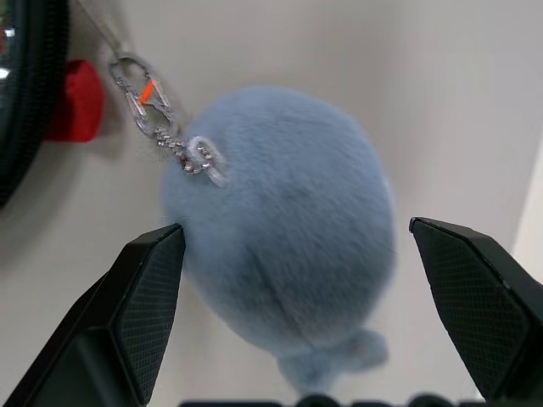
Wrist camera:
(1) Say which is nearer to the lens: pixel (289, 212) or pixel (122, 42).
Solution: Pixel (289, 212)
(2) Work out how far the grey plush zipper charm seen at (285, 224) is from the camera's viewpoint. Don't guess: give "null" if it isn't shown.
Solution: 3.5 inches
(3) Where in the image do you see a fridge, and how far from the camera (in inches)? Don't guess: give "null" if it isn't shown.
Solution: null
